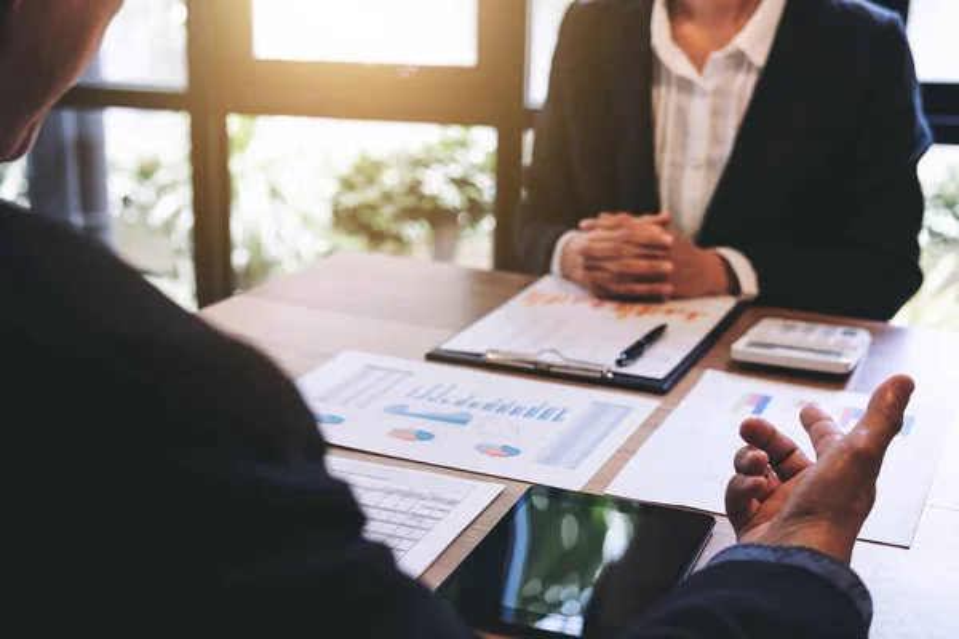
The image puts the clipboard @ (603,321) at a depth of 1.77 m.
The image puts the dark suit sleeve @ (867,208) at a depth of 1.98 m.
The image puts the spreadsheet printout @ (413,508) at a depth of 1.34 m.
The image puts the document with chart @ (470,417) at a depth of 1.51 m.
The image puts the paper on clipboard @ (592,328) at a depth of 1.74 m.
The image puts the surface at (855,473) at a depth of 1.22 m.
